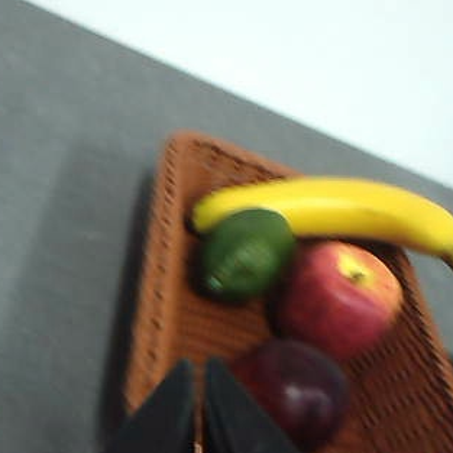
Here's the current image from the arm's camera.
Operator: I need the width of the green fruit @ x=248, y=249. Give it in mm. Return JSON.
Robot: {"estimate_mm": 59}
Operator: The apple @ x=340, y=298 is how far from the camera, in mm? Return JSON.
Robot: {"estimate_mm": 382}
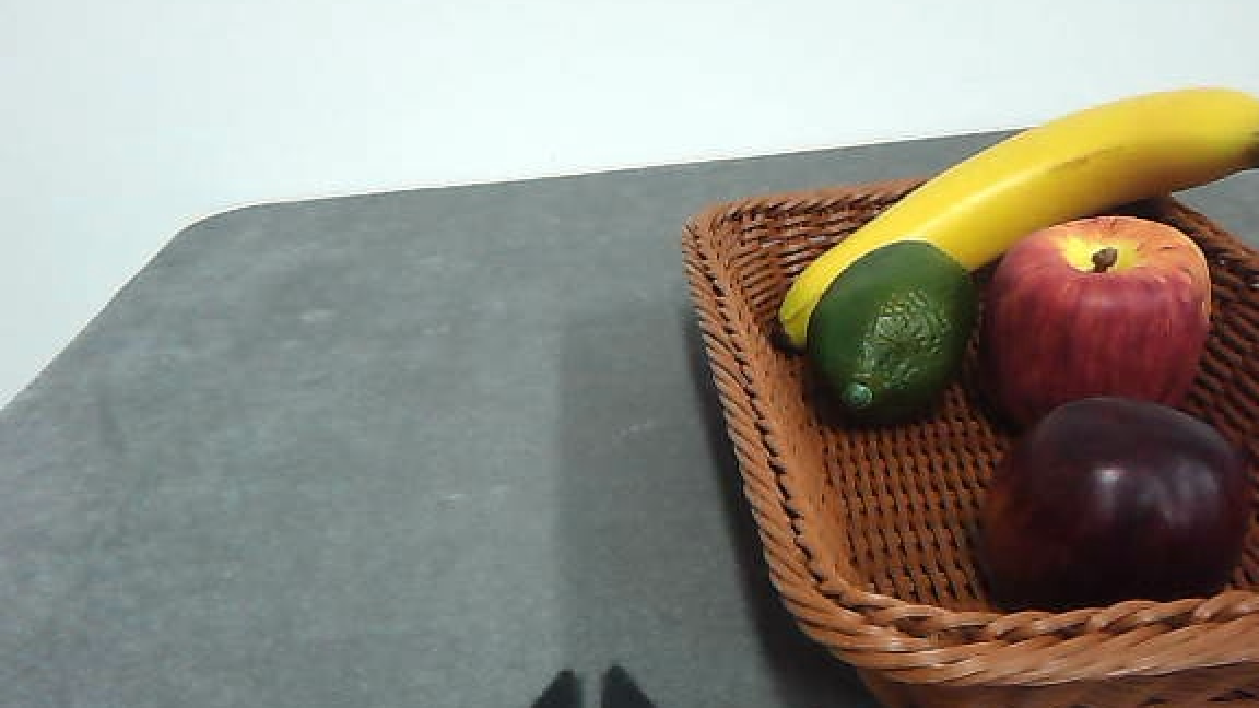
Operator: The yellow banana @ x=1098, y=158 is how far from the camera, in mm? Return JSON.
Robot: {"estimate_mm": 377}
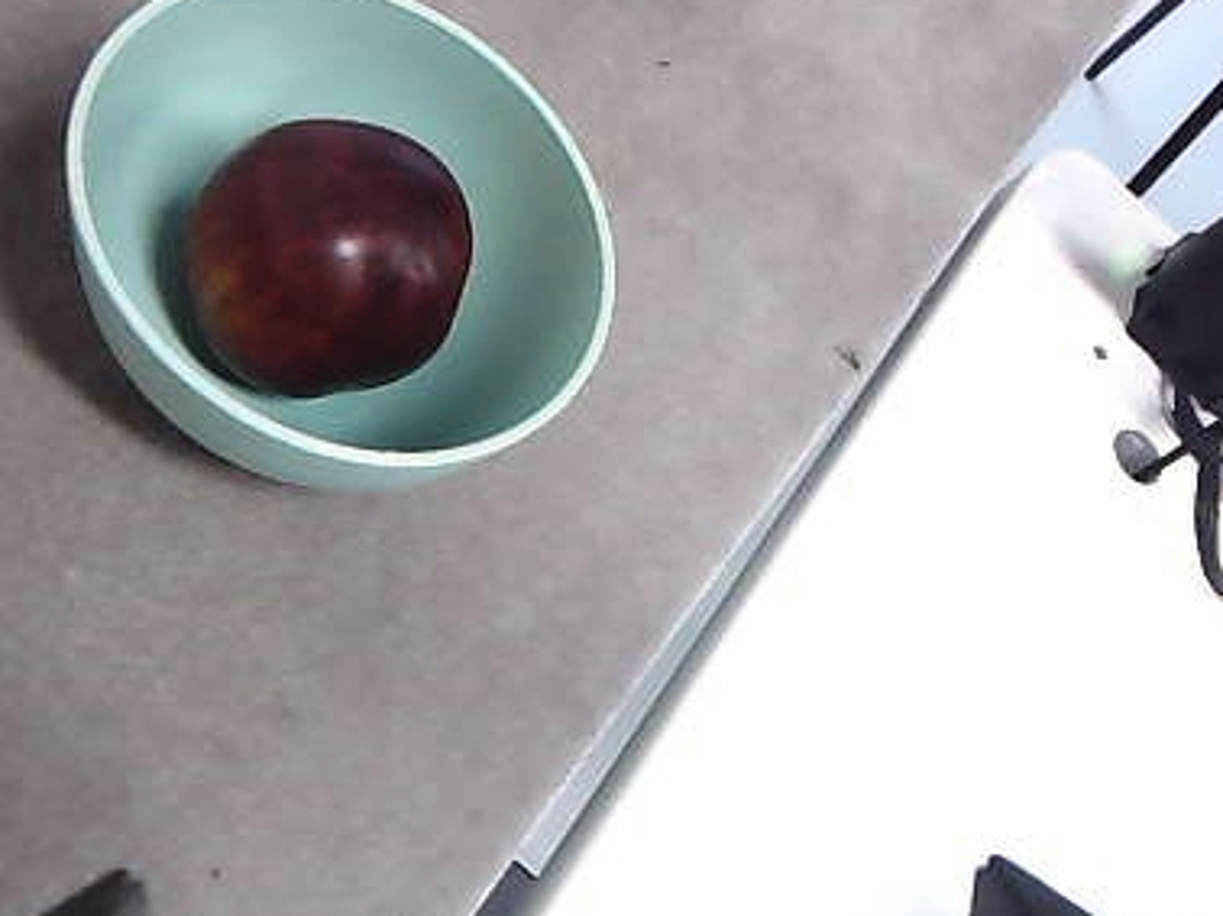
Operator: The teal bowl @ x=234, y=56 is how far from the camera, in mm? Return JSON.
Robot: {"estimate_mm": 338}
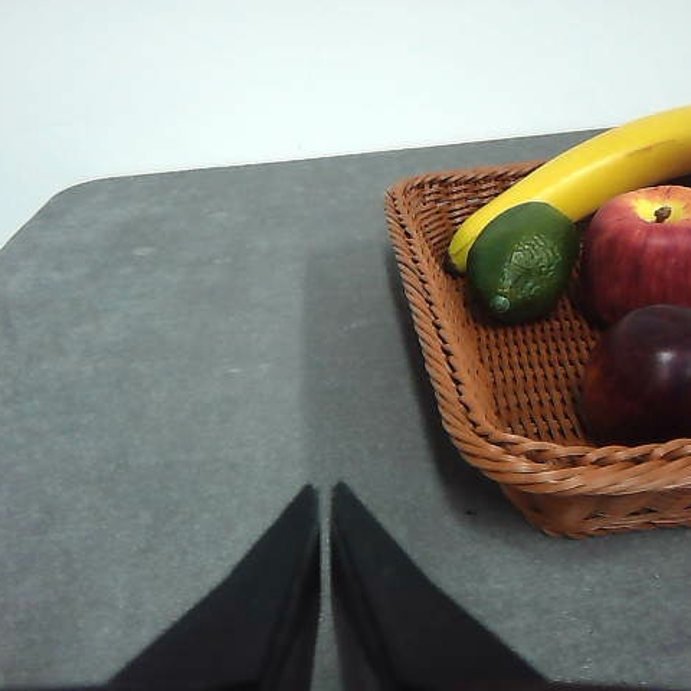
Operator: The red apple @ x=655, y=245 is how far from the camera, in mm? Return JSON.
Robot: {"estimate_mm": 308}
